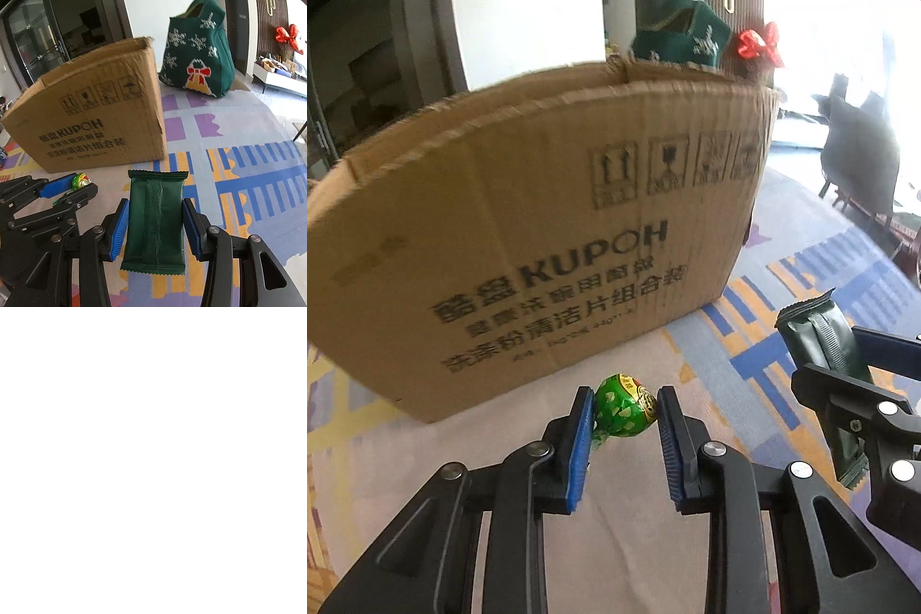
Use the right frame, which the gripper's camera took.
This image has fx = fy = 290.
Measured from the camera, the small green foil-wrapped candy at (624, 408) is 11.1 centimetres away.
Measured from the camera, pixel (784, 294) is 20.8 centimetres away.
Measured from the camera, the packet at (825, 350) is 10.6 centimetres away.
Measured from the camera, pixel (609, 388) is 11.7 centimetres away.
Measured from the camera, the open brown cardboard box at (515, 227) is 9.1 centimetres away.
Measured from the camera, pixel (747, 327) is 19.2 centimetres away.
